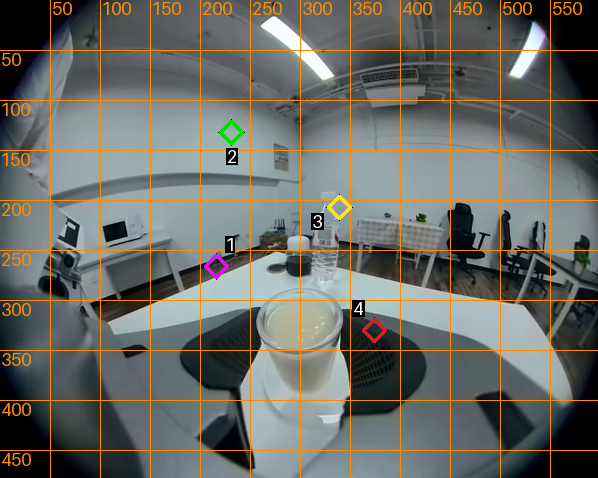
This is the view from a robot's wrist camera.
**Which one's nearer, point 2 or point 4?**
Point 4.

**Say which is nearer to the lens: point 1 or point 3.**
Point 1.

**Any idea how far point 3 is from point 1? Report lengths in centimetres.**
264 centimetres.

